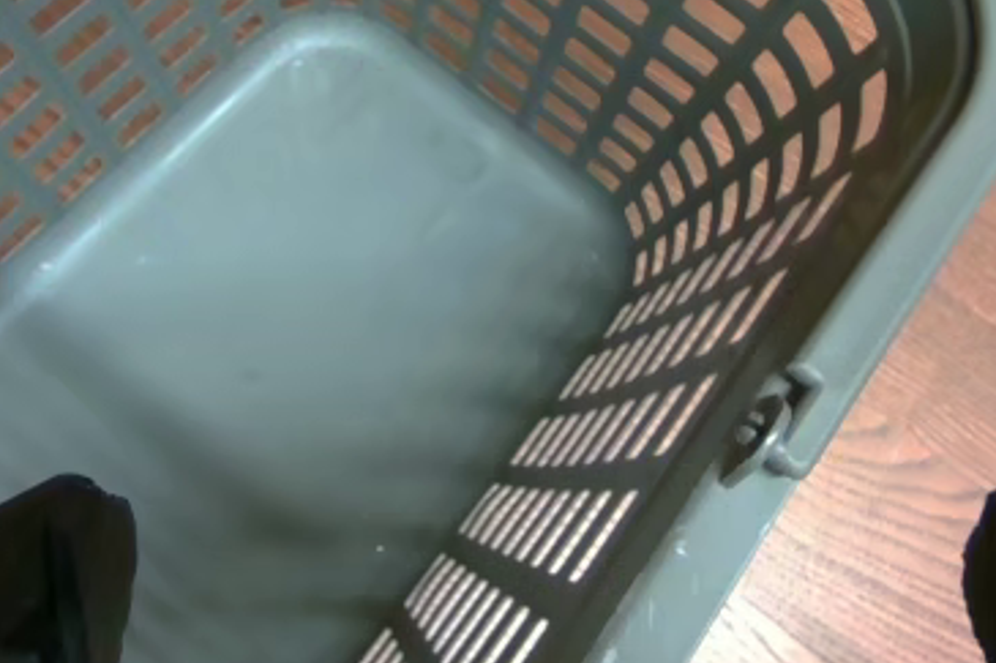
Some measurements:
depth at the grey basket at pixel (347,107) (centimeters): 46.5
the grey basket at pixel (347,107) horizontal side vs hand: left
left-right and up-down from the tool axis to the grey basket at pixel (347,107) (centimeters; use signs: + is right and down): [-10.1, 8.2]
